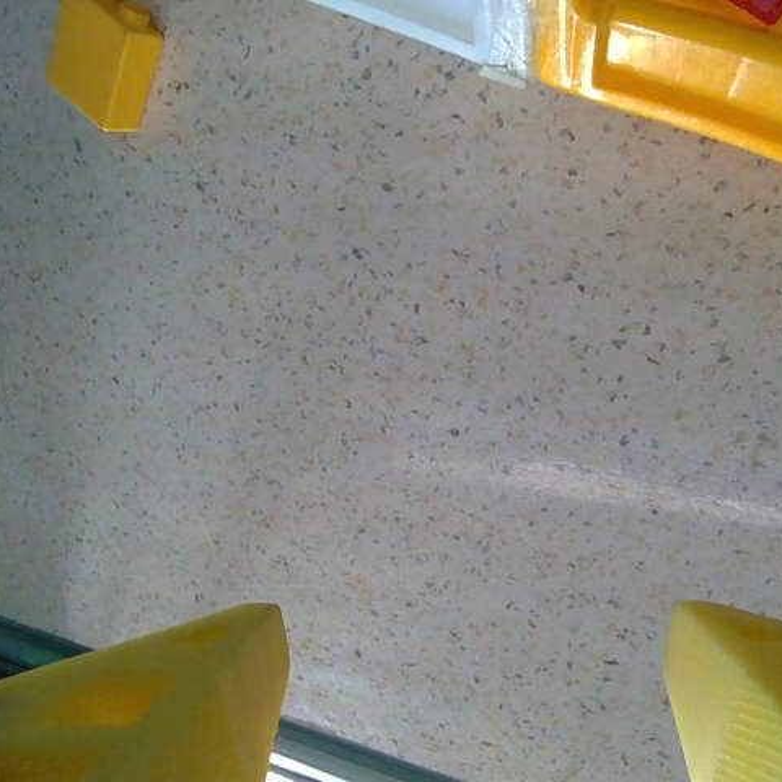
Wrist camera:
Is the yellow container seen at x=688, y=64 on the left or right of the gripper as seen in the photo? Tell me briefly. Right, that's it.
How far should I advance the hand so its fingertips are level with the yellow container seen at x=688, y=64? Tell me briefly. Something like 3.3 inches.
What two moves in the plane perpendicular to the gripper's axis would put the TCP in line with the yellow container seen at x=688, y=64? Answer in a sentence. It's 1.8 inches right and 3.0 inches up in the gripper's frame.
